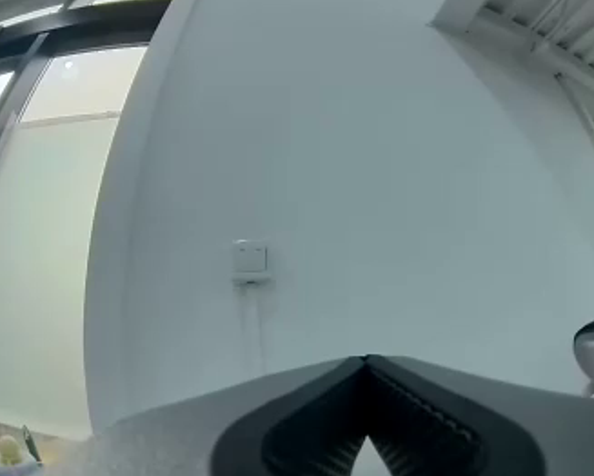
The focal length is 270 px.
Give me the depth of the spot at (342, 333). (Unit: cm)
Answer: 58.5
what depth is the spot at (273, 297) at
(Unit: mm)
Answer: 599
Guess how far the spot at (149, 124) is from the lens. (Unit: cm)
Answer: 67.6
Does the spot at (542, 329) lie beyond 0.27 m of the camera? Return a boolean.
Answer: true
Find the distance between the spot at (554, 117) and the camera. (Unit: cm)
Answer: 93.5
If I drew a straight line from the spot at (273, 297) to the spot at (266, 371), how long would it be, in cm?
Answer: 15.8
